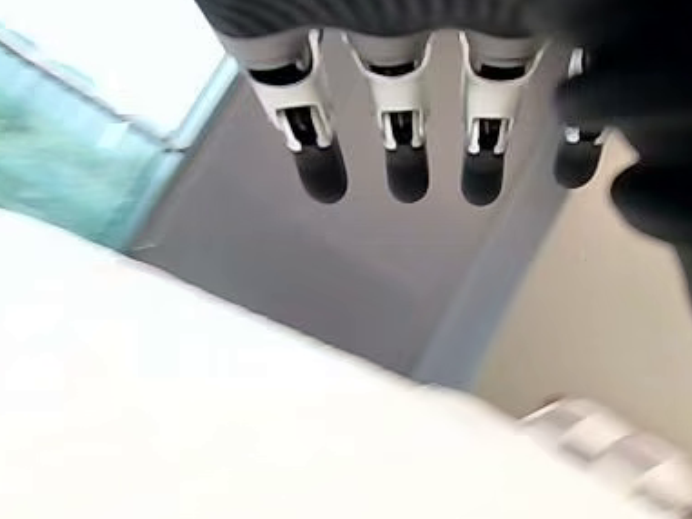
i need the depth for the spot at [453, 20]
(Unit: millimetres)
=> 84
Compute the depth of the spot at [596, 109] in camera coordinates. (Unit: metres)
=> 0.064
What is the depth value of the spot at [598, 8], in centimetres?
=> 5.8
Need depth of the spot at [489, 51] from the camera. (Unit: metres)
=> 0.130
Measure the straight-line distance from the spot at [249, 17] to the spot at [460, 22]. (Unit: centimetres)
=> 3.6
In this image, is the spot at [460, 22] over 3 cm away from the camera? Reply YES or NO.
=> YES.
